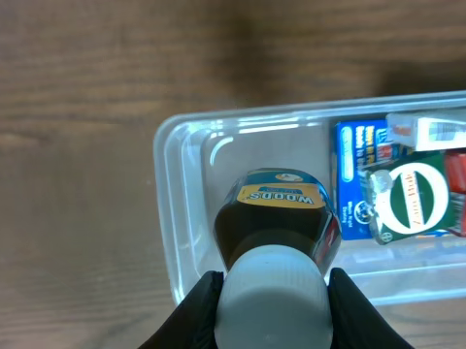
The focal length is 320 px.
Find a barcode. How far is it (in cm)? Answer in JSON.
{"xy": [443, 130], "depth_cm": 20.6}
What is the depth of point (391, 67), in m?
0.28
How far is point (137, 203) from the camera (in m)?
0.29
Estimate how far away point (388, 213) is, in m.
0.24
